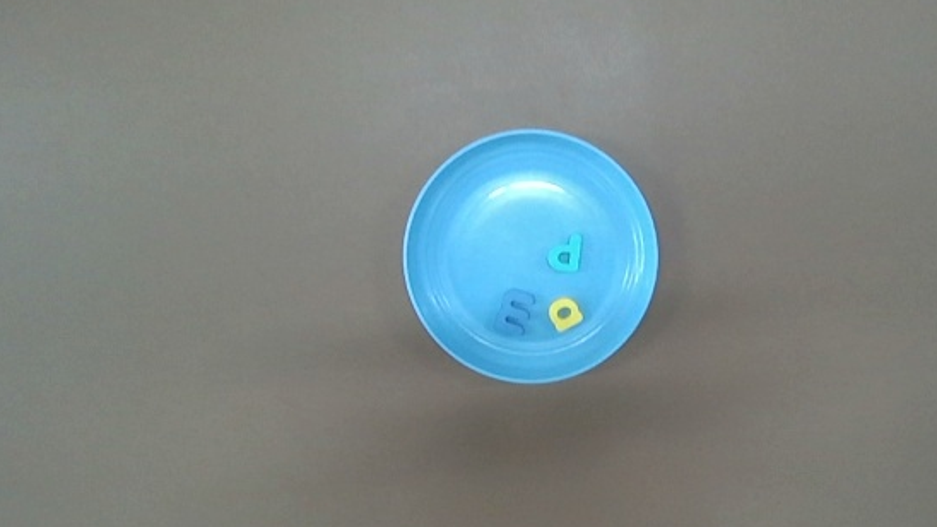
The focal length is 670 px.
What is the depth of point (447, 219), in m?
0.525
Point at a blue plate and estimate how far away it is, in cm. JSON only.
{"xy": [530, 242], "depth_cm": 53.3}
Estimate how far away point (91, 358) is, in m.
0.554
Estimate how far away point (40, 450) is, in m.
0.569
